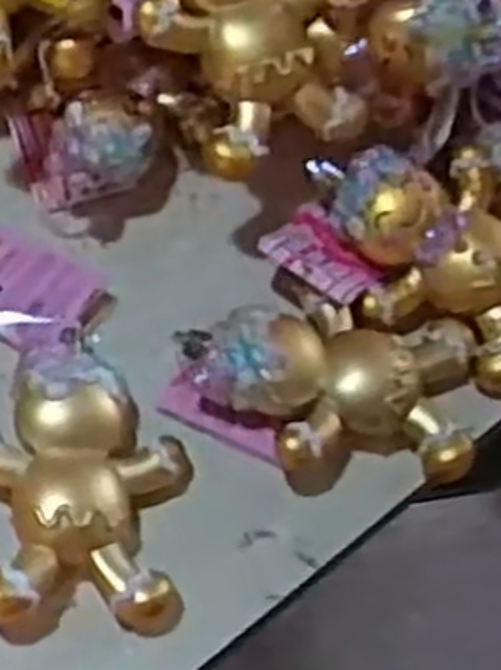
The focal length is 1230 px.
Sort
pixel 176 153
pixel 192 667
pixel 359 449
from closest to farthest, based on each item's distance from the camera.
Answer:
pixel 192 667, pixel 359 449, pixel 176 153

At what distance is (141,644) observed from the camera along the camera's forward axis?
45.4 cm

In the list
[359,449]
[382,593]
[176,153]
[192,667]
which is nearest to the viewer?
[192,667]

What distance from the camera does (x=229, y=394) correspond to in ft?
1.583

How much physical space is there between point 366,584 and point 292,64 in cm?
80.7

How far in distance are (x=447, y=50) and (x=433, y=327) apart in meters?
0.112

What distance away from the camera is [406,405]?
484 millimetres

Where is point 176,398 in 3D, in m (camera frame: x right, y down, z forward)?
(-0.030, 0.026, 0.497)

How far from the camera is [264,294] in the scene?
535 millimetres

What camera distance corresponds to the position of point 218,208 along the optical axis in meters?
0.550

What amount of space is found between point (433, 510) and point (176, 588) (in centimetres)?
74.6

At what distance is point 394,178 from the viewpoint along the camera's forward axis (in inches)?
20.50

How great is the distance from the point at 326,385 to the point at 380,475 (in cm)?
4.5

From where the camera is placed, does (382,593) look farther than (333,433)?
Yes

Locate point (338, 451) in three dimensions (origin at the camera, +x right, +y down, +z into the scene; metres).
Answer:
(0.035, 0.046, 0.492)

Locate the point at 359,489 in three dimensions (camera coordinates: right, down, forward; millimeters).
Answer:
(44, 62, 496)

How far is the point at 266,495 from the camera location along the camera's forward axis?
1.607 feet

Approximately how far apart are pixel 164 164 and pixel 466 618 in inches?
30.40

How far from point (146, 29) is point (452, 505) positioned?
78.2 centimetres

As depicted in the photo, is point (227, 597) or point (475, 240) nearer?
point (227, 597)

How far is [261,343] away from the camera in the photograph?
479mm

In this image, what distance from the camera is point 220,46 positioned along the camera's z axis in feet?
1.632

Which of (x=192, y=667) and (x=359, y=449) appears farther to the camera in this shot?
(x=359, y=449)
